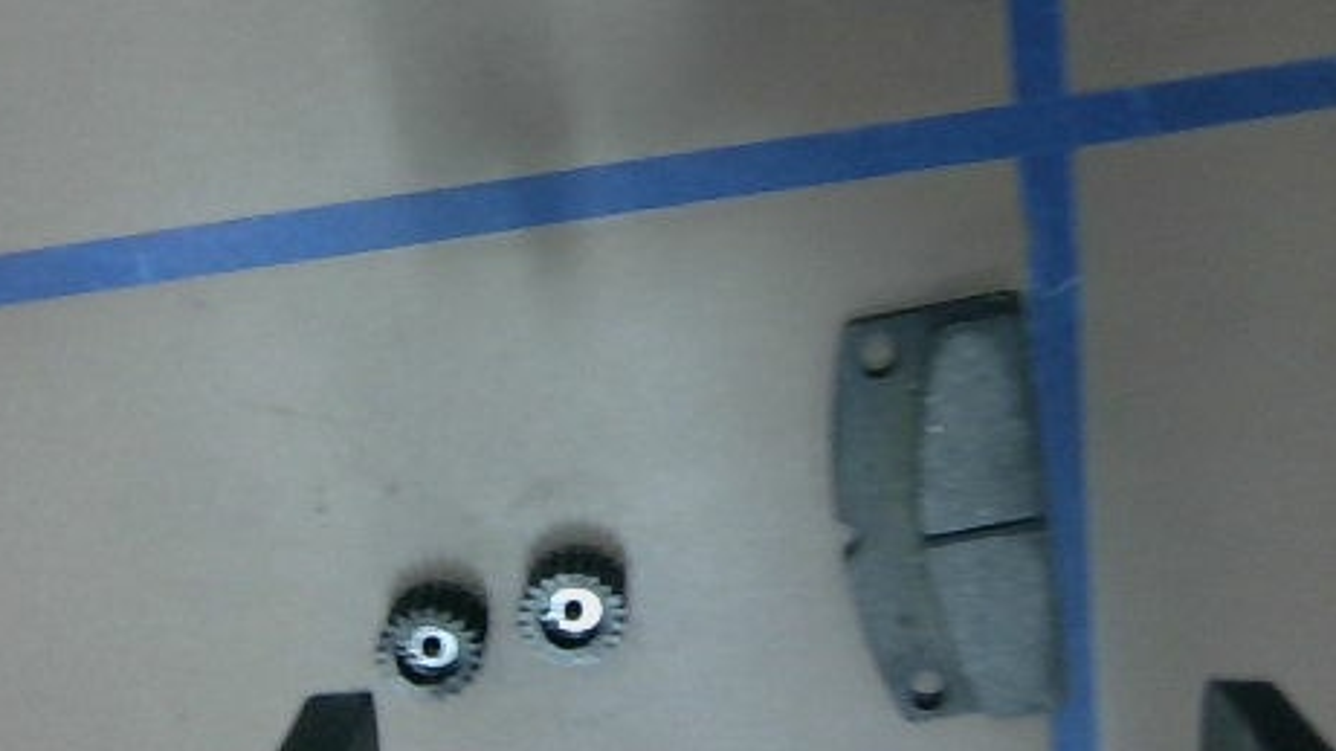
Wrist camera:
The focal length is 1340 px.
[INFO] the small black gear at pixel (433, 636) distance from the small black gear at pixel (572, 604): 2.9 centimeters
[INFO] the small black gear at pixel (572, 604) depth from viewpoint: 27.0 centimeters
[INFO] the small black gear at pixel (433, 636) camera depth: 27.1 centimeters
